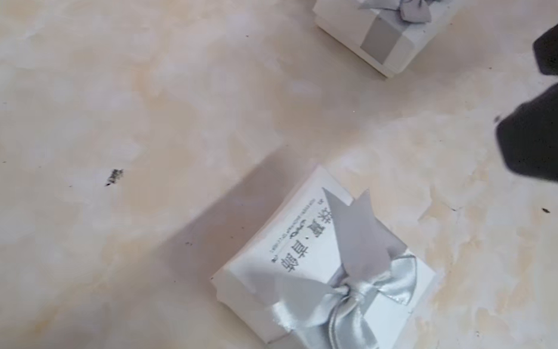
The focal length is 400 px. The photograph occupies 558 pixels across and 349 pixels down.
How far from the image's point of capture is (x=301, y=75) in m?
0.292

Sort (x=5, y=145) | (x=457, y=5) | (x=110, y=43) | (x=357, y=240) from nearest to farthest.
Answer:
1. (x=357, y=240)
2. (x=5, y=145)
3. (x=110, y=43)
4. (x=457, y=5)

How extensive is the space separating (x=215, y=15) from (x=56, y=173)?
16.0 cm

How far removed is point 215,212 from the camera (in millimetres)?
231

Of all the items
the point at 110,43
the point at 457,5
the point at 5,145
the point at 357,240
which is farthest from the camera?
the point at 457,5

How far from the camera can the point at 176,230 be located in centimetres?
22.1

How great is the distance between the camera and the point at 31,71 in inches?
9.52

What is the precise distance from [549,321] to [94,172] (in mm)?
270

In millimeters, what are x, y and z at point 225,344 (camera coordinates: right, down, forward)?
(-28, 81, 201)

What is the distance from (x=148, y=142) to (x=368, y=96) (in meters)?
0.156

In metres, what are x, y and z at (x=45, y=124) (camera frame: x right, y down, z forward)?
(-0.145, -0.029, 0.228)

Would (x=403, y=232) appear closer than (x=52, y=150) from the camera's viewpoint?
No

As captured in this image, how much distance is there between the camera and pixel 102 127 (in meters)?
0.237

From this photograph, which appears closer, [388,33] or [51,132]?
[51,132]

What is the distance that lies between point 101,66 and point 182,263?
139 mm

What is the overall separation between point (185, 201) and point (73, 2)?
0.171 metres

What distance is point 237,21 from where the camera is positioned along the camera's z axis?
0.302 meters

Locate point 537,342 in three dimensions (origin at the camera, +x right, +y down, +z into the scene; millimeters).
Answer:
(137, 86, 244)

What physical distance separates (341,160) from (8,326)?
20.9 cm

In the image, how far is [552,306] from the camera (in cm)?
25.6

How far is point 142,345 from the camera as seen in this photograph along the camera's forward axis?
19.0 centimetres

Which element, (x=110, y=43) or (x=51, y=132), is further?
(x=110, y=43)

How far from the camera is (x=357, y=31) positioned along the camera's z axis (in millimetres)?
294
